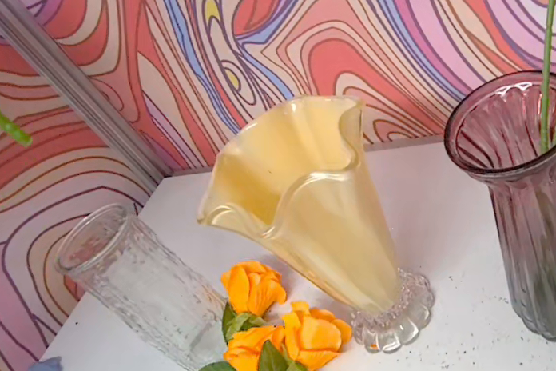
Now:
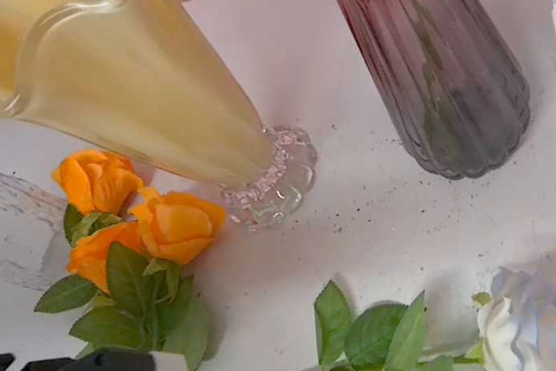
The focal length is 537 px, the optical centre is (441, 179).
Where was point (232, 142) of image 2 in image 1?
[380, 278]
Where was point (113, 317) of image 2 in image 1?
out of view
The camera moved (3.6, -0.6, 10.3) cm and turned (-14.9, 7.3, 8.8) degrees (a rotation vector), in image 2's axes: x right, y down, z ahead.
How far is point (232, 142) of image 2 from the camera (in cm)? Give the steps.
In image 1: (380, 278)
Lens distortion: small, but non-square pixels can throw off triangulation
Estimated depth ≈ 39.0 cm
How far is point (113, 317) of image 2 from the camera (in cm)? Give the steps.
In image 1: out of view, so can't triangulate
Estimated depth ≈ 42.2 cm
